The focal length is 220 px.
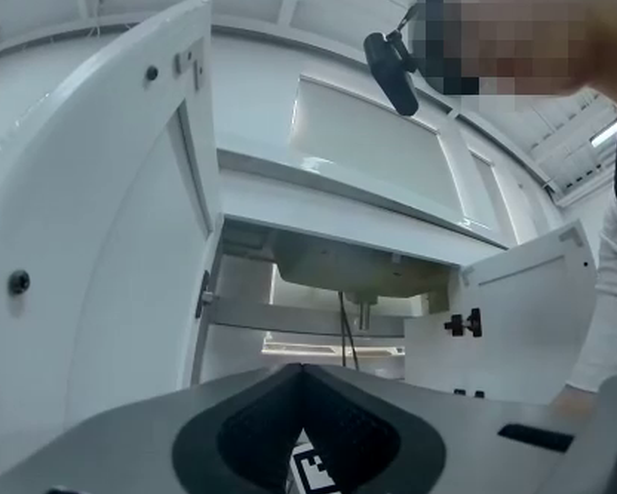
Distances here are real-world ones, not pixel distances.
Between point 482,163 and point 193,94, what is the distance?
127.24 inches

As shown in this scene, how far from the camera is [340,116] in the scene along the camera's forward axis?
5.344ft

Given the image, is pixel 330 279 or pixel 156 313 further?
pixel 330 279

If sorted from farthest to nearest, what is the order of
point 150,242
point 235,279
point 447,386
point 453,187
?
1. point 453,187
2. point 235,279
3. point 447,386
4. point 150,242

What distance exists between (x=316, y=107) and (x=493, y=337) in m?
1.797

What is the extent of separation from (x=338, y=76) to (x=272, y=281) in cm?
189.6

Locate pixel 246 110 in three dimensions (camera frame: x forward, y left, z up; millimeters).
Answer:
(1141, 349, 782)

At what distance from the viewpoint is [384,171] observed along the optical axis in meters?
1.518

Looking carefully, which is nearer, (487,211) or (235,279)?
(235,279)

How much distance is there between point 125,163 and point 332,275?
1.673 feet

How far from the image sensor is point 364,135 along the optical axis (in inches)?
63.63

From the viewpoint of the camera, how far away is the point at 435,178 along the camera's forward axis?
1.718 m

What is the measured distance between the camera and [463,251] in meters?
0.478

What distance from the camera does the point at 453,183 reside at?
179.9cm

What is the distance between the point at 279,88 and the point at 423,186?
4.181 feet

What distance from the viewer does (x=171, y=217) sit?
0.502ft

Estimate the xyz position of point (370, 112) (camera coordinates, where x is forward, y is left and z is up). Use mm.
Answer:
(1810, -554, 1223)

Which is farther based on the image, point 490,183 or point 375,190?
point 490,183

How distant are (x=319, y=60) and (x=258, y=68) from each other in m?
0.674

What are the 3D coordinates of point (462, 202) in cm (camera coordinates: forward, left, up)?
(173.4, -135.5, 40.1)

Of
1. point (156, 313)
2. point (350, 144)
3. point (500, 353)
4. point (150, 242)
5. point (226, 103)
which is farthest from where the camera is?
point (350, 144)

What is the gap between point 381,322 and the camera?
814 mm

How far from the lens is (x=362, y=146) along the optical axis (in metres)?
1.554
